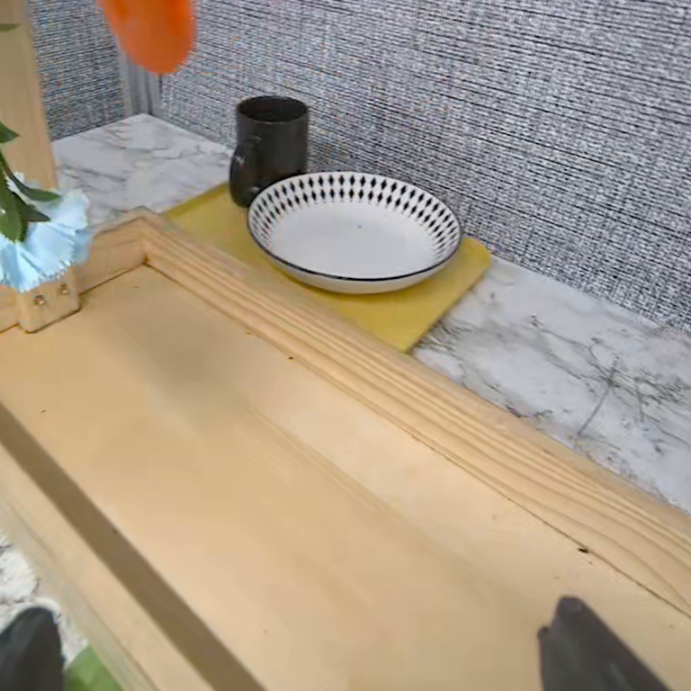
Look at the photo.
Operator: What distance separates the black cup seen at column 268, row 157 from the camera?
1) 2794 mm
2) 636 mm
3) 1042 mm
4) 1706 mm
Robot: 2)
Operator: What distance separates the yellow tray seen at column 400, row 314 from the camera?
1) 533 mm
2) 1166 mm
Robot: 1)
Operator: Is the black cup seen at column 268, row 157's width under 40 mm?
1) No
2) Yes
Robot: 1)
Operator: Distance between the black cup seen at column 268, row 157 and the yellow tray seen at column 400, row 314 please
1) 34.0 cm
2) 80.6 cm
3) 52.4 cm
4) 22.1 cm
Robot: 4)
